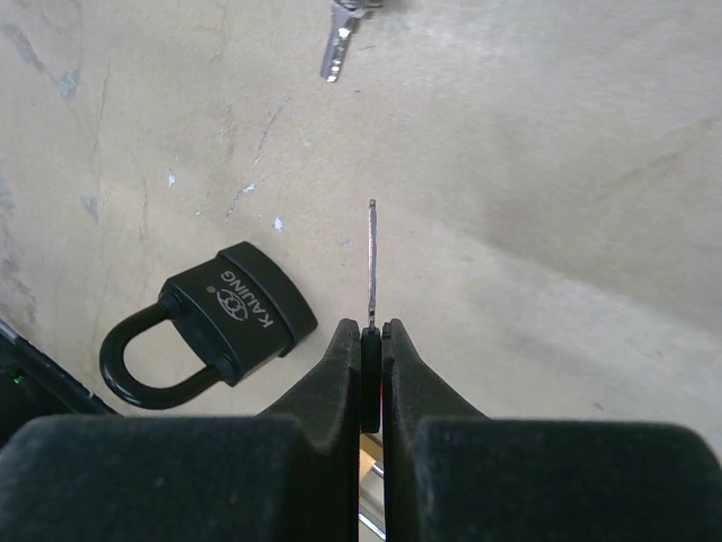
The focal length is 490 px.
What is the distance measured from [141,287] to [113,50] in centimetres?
13.6

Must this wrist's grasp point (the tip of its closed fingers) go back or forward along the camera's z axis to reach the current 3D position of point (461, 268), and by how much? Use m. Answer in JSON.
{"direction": "forward", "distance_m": 0.036}

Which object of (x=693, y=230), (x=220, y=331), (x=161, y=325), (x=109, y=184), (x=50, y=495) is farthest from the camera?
(x=161, y=325)

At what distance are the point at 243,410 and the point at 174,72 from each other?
0.19m

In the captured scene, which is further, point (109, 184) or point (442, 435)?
point (109, 184)

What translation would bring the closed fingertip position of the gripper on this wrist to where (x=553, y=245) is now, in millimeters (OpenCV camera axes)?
(62, -26, 15)

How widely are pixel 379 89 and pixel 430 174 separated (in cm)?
3.6

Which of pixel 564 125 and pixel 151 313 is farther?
pixel 151 313

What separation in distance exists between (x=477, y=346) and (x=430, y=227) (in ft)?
0.17

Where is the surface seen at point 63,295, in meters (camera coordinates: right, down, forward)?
(-0.222, 0.018, 0.370)

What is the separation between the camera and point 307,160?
0.677ft

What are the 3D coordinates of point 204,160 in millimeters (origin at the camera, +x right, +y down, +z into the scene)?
(-75, -53, 238)

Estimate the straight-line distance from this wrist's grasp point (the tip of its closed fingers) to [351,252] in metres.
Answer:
0.07

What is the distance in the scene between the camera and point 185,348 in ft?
1.01

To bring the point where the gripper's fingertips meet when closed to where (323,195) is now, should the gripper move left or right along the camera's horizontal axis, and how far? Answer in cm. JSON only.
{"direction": "left", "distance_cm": 1.9}

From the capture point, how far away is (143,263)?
29.8 cm

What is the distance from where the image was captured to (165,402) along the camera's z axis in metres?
0.19

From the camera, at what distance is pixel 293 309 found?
228 mm

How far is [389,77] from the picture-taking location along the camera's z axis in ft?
0.57

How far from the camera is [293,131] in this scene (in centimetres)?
20.5

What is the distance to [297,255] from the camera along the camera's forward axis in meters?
0.23

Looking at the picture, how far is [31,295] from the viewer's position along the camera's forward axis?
0.40 m

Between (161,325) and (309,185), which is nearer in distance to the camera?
(309,185)

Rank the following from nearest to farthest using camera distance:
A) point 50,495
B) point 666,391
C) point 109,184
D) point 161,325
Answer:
point 50,495 < point 666,391 < point 109,184 < point 161,325

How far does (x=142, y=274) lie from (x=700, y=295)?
0.934 feet

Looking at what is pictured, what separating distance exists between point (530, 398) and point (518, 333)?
28mm

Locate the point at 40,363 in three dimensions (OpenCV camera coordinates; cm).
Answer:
(-28.0, 8.0, 43.2)
